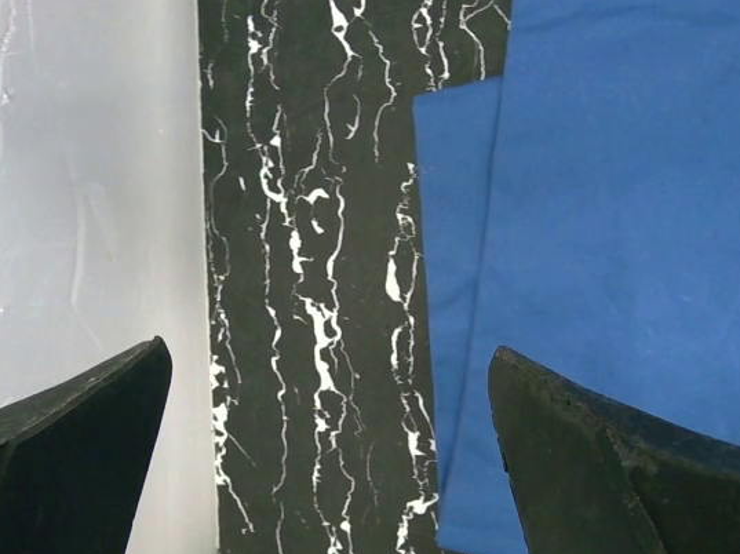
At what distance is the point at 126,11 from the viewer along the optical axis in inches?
14.52

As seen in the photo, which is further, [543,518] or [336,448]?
[336,448]

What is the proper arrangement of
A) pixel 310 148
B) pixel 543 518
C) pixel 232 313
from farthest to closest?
pixel 232 313, pixel 310 148, pixel 543 518

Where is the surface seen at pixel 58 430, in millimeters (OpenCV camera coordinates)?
(-53, 26, 87)

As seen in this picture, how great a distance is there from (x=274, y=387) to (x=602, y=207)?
0.771 feet

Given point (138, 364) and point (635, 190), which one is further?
point (635, 190)

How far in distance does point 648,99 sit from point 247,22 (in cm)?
26.2

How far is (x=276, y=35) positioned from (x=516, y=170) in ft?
0.633

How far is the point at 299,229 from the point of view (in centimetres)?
36.2

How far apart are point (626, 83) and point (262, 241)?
0.236 metres

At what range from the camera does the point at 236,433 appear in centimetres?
38.9

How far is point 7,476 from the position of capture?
0.238 feet

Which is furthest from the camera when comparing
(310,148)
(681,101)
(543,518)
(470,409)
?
(310,148)

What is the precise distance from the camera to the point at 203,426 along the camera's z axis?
403 millimetres

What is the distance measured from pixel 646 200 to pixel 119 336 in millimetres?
331

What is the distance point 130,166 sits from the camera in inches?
14.62

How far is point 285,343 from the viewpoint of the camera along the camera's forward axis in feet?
1.210

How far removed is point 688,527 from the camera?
2.63 inches

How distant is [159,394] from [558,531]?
98 millimetres

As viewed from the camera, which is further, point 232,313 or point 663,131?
point 232,313

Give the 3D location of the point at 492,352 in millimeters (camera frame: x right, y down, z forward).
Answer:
(66, 41, 299)

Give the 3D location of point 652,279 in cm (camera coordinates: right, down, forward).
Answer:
(13.7, 0.1, 27.0)

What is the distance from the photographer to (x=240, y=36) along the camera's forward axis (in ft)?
1.242
